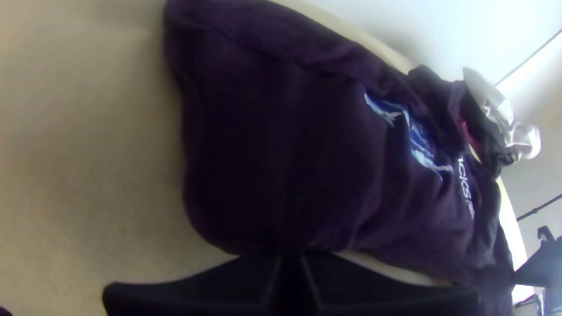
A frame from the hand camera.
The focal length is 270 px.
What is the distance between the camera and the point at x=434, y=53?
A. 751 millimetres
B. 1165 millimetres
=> A
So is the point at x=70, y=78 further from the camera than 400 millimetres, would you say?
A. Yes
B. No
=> B
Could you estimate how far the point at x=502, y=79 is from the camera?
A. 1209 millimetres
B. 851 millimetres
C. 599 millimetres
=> B
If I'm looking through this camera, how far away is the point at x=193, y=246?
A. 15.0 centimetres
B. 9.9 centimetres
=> A
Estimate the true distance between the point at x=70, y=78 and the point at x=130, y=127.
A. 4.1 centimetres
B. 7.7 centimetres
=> B
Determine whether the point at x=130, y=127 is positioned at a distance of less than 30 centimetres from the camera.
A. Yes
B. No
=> A
